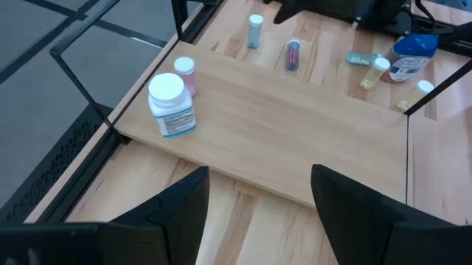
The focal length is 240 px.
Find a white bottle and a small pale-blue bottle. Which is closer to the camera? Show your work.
White bottle: at (169, 98), depth ~ 25.9 cm
Small pale-blue bottle: at (256, 19), depth ~ 44.5 cm
Depths: 25.9 < 44.5
Closer: white bottle
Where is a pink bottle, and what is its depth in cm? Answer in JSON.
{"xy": [184, 63], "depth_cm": 31.3}
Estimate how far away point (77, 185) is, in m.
0.317
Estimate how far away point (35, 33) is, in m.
1.628
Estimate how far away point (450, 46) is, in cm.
53.1
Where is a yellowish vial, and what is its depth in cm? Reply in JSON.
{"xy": [380, 65], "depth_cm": 40.9}
